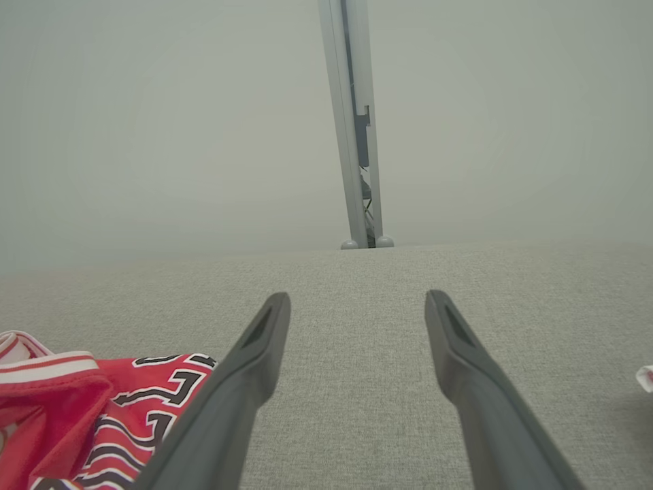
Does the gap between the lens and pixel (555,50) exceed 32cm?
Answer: Yes.
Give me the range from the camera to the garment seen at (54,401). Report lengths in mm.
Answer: ~193mm.
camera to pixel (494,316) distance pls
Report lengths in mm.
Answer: ~270mm.
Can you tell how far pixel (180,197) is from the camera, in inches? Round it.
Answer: ~29in.
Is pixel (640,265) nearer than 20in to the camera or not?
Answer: Yes.
